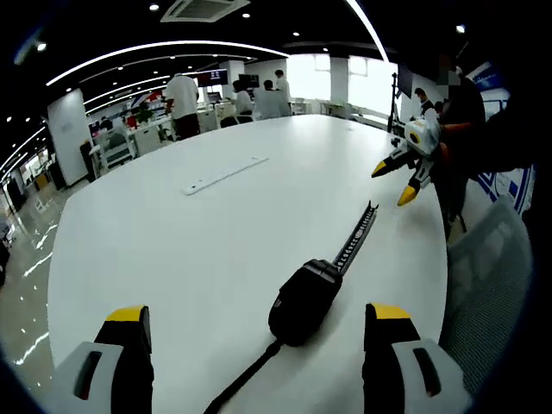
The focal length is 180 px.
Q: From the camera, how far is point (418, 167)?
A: 11.3 in.
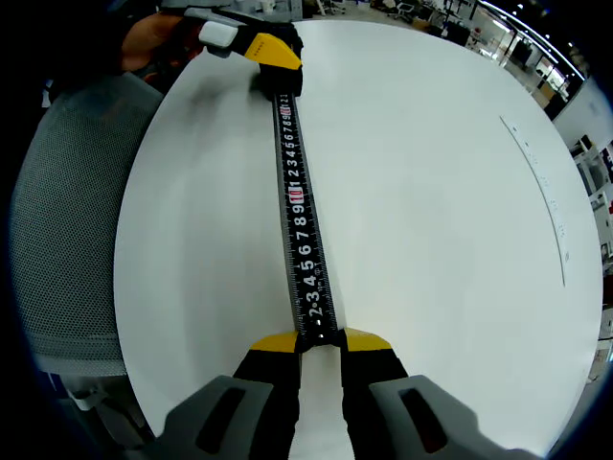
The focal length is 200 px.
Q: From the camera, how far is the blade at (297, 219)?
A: 5.3 in.
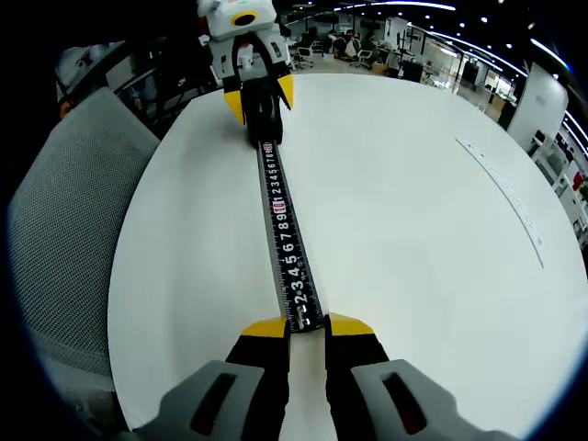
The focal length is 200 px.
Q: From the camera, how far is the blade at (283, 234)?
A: 6.0 in.
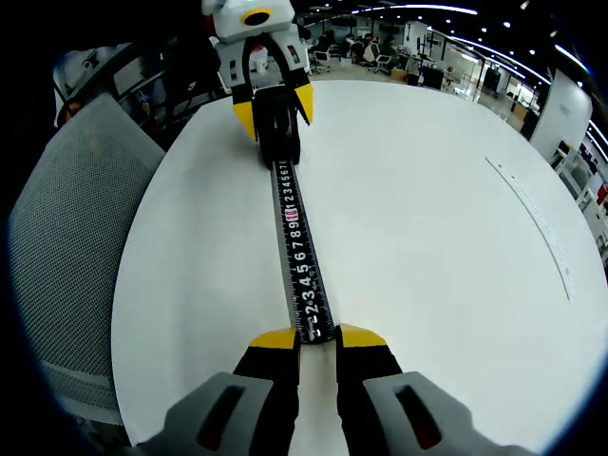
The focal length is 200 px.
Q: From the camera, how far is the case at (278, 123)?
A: 7.3 in.
